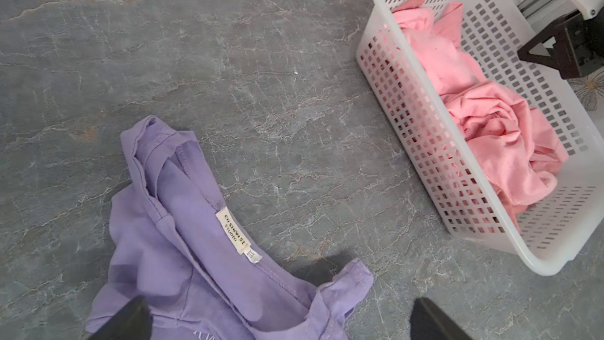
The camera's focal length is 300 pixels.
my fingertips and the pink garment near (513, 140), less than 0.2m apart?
no

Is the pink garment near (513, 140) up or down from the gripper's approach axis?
down

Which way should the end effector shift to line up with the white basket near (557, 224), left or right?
right

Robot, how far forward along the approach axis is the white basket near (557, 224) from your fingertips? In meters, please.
0.220m

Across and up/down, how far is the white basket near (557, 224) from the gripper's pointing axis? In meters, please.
right 0.341m and down 0.157m

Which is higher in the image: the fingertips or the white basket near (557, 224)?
the white basket near (557, 224)

